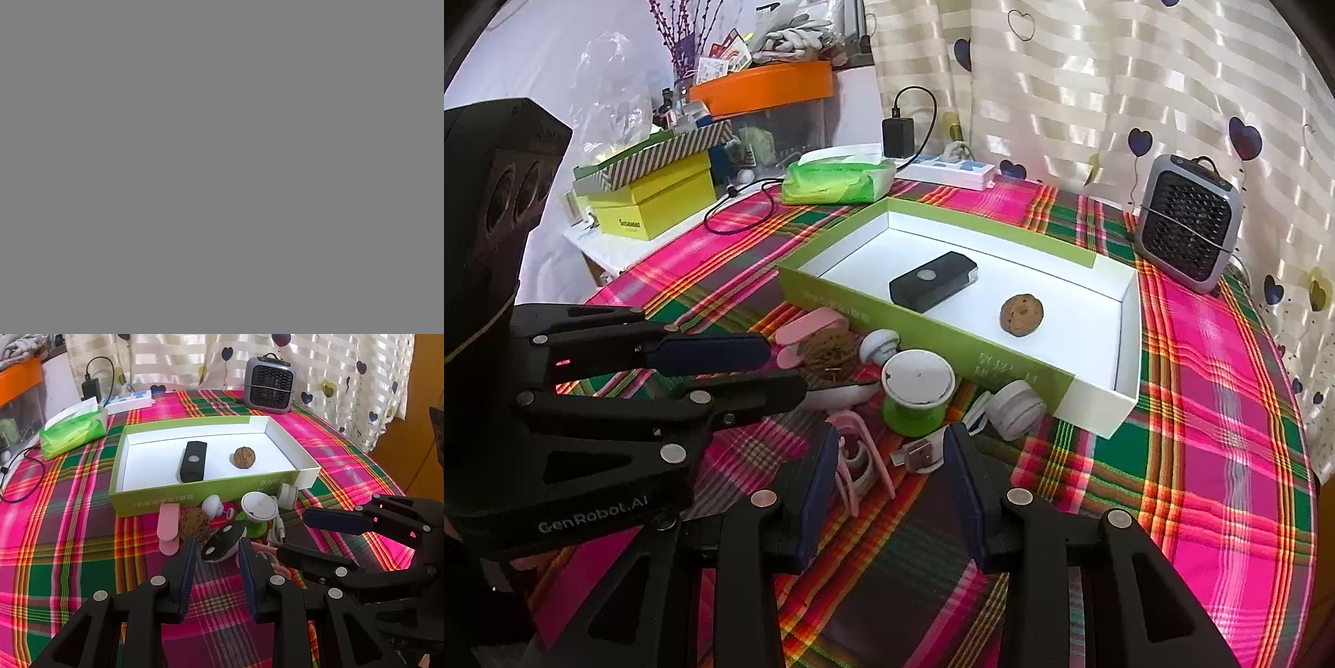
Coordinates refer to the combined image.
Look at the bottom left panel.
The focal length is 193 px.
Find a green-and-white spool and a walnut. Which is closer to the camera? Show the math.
Green-and-white spool: pixel (259, 505), depth ~ 16.9 cm
Walnut: pixel (244, 458), depth ~ 24.1 cm
Comparison: 16.9 < 24.1
Closer: green-and-white spool
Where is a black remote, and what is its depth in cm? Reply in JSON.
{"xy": [193, 461], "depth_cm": 22.1}
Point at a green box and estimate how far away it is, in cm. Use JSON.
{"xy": [170, 500], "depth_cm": 18.5}
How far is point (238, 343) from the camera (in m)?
0.426
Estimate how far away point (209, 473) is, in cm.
24.2
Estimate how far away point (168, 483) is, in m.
0.225
